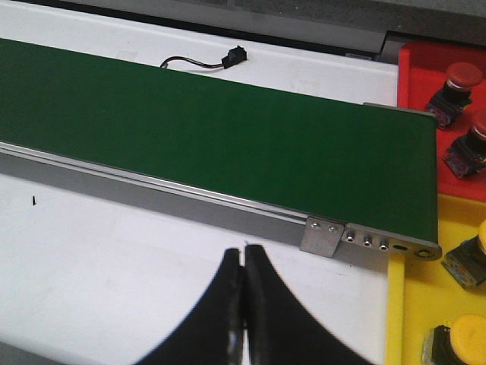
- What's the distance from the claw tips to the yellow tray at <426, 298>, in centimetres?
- Something like 30.9 centimeters.
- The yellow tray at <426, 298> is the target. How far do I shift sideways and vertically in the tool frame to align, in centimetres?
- In gripper coordinates, pointing the fingers straight at the yellow tray at <426, 298> calls for a shift of 17.1 centimeters right and 16.5 centimeters down.
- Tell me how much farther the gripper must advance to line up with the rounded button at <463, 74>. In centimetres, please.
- It's 33.9 centimeters.
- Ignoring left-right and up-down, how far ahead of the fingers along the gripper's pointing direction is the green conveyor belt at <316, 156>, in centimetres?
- It's 25.6 centimeters.
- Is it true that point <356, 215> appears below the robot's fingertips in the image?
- No.
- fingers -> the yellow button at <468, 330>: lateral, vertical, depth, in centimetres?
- Move the gripper 15.9 centimeters right, 12.9 centimeters down and 11.7 centimeters forward.
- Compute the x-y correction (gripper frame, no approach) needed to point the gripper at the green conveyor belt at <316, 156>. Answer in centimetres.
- The sideways and vertical offset from the gripper's axis to the green conveyor belt at <316, 156> is 7.0 centimeters right and 4.3 centimeters down.
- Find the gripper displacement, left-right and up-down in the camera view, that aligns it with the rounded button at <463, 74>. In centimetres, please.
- That's 24.4 centimeters right and 2.7 centimeters up.
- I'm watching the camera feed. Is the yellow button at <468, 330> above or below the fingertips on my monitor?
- The yellow button at <468, 330> appears below the fingertips in the photo.
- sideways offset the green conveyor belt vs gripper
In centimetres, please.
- Something like 7.0 centimeters right.
